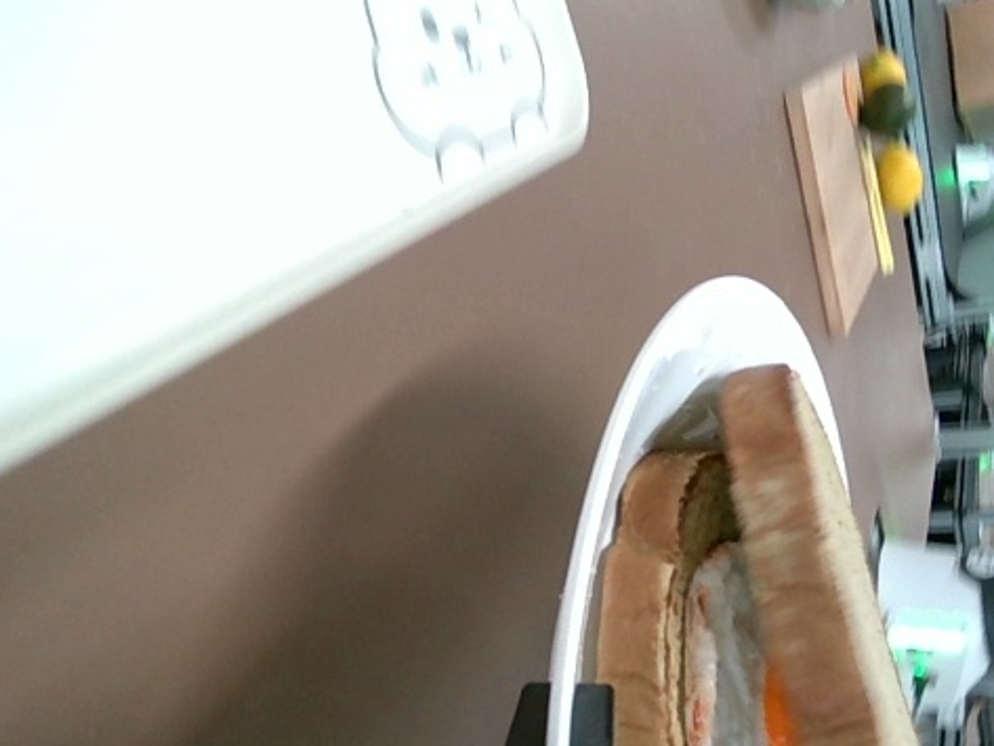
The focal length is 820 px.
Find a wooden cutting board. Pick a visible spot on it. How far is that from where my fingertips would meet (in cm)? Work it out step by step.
Where the fingertips would meet: at (565, 731), depth ≈ 16.4 cm
Wooden cutting board: at (845, 215), depth ≈ 87.1 cm
Ahead = object depth - fingertip depth = 87.1 - 16.4 = 70.7 cm
Right of the fingertips ≈ 25.7 cm
Down from the fingertips ≈ -28.5 cm
Straight-line distance = √(ahead² + right² + down²) = √(70.7² + 25.7² + (-28.5)²) = 80.4 cm
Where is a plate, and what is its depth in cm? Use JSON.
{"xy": [728, 328], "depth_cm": 22.0}
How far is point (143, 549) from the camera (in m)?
0.19
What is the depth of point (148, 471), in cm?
19.4
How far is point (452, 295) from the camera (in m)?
0.30
